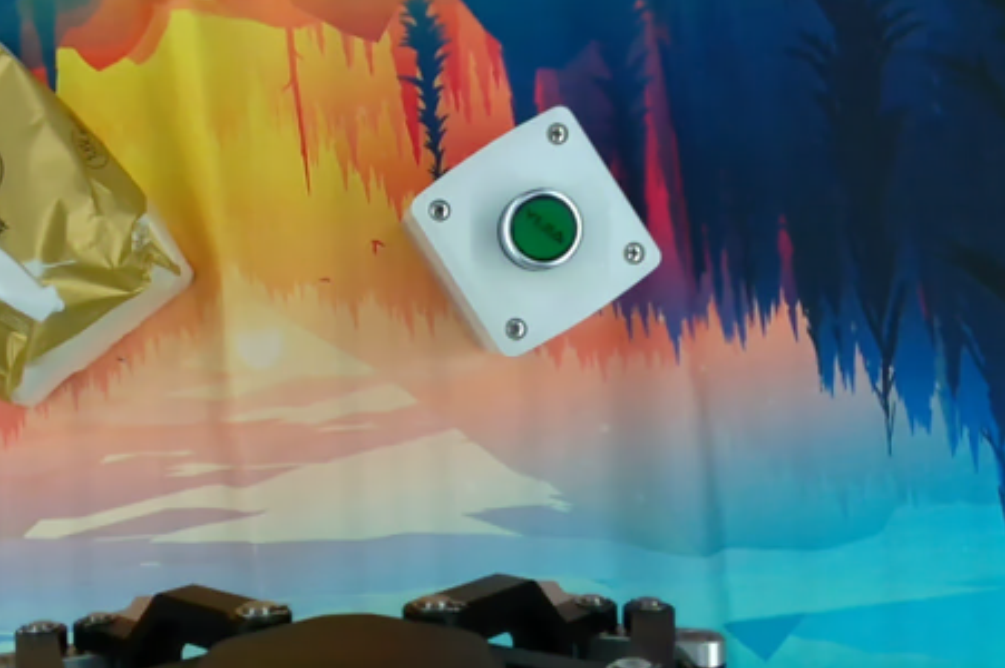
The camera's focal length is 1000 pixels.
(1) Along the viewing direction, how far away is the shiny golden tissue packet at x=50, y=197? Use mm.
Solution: Around 386 mm.
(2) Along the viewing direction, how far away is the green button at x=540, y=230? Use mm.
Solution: Around 360 mm.
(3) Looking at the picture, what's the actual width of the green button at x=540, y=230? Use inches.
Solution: Around 1.1 in.
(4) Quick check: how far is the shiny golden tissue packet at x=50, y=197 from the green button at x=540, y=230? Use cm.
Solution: Around 18.5 cm.
